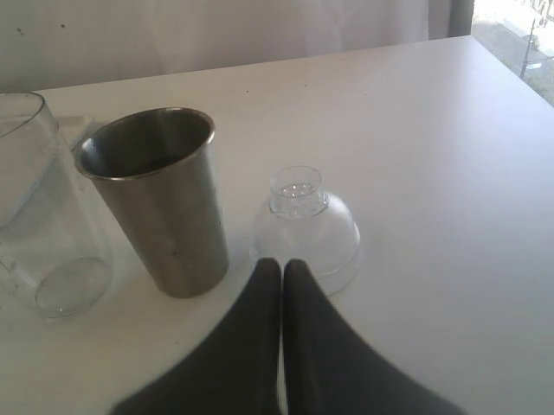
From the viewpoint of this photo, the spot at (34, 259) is 30.4 centimeters away.
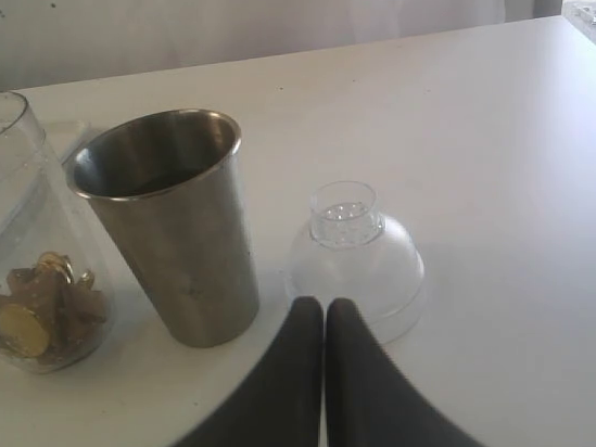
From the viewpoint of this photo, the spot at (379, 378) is 8.5 centimeters away.
